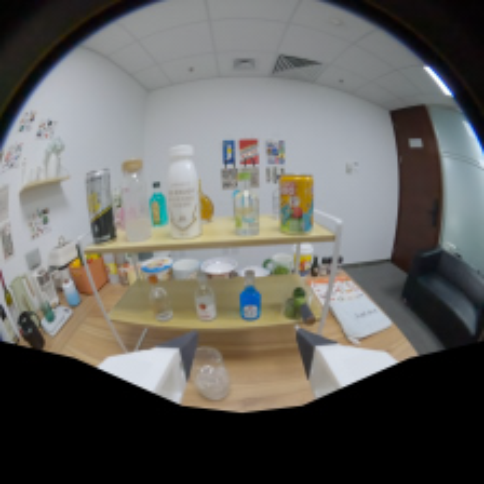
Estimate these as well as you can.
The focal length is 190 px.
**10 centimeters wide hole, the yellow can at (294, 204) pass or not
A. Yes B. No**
A.

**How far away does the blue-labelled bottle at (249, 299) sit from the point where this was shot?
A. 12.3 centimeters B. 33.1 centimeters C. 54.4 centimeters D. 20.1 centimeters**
B.

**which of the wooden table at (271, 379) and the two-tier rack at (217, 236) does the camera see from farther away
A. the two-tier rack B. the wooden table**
B.

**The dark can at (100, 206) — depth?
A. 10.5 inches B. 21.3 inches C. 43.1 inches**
A.

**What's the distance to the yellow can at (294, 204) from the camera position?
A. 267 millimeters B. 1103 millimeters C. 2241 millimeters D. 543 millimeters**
A.

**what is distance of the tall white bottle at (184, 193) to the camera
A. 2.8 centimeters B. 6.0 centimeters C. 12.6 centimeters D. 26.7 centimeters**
D.

